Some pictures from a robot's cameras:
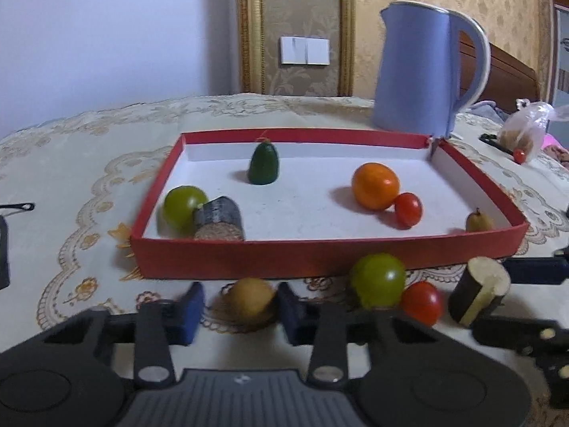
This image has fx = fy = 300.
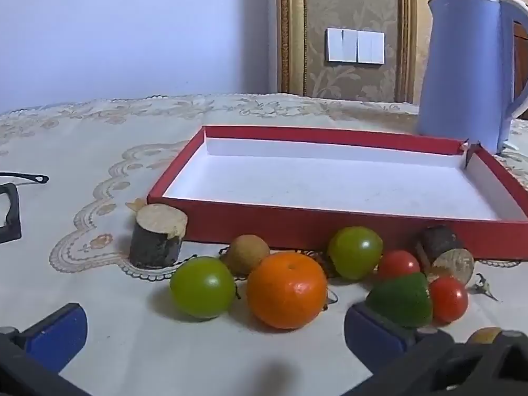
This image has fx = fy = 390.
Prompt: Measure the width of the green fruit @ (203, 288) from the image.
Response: 1.4in

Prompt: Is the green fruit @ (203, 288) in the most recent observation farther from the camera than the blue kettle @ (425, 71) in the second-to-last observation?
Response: no

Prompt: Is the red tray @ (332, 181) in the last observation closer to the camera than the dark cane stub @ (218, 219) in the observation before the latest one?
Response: no

